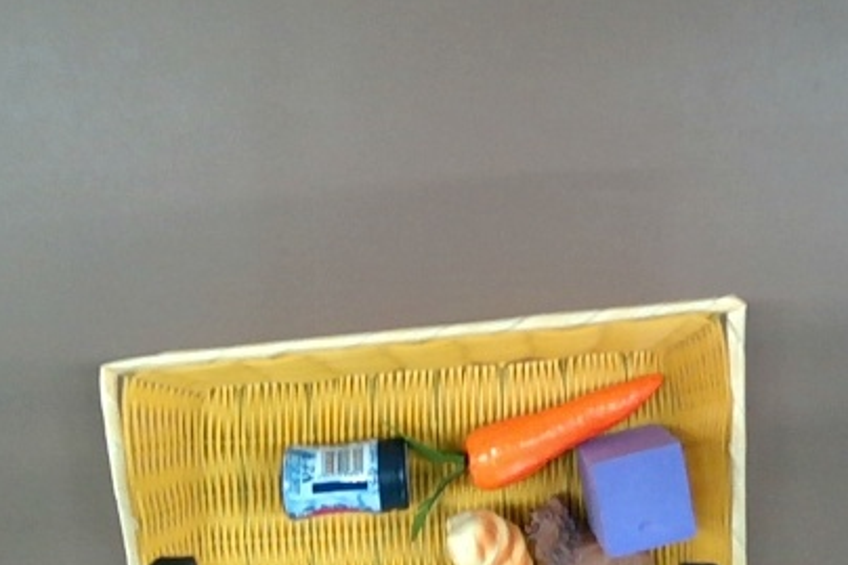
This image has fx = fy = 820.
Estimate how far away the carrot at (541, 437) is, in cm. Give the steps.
Physical size ≈ 12.7 cm
Opposite edges: (469, 465), (649, 397)
Apparent size = √((649 − 469)² + (465 − 397)²) = 192 px
Distance = focal length × physical size / apparent size = 820 × 12.7 / 192 = 54.2 cm
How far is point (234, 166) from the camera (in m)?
0.528
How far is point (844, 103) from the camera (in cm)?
54.6
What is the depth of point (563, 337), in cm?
49.6
